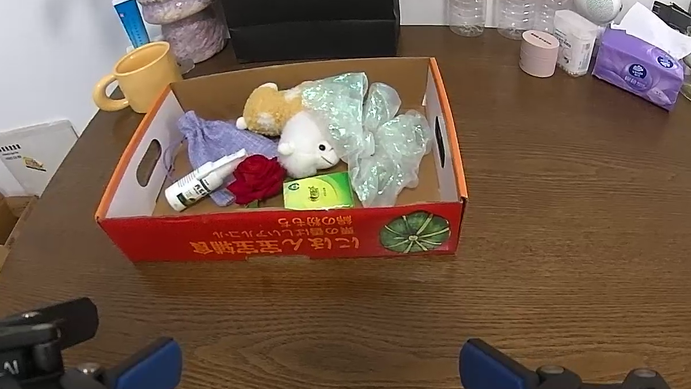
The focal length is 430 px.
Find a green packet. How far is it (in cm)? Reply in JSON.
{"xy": [316, 192], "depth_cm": 40.8}
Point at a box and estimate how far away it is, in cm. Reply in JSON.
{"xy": [435, 226], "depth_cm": 33.5}
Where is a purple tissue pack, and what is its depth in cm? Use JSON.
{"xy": [633, 65], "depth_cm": 44.5}
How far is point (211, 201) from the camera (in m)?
0.449
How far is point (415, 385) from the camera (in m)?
0.306
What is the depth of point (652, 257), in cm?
32.9
